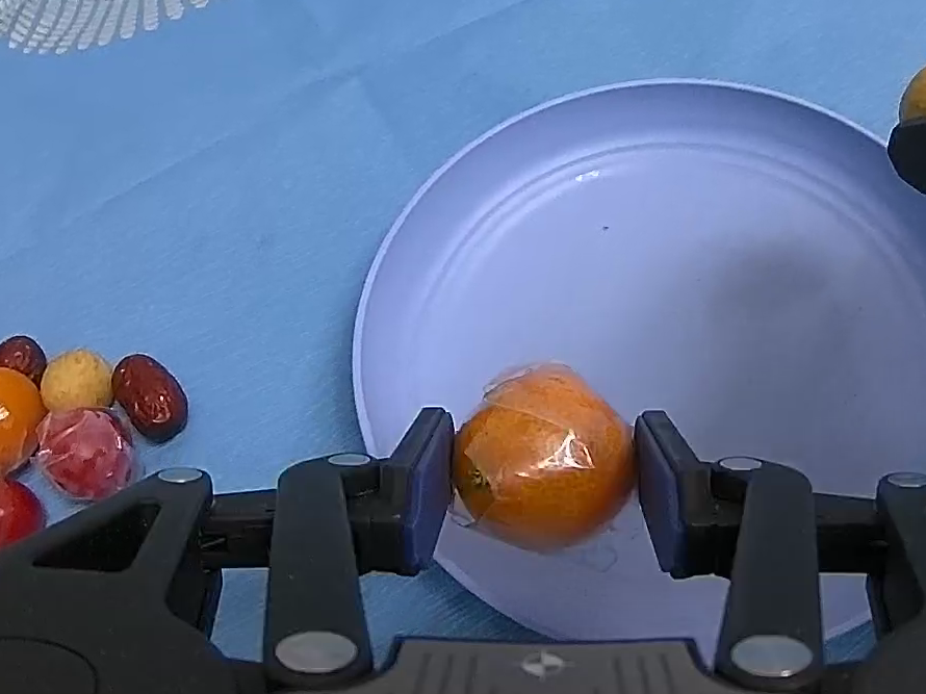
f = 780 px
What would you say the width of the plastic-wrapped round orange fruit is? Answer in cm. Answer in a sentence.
That'd be about 3 centimeters.
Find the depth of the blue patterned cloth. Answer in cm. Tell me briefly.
About 33 centimeters.
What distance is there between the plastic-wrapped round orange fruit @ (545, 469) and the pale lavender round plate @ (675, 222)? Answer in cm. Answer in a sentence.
It comes to 15 centimeters.
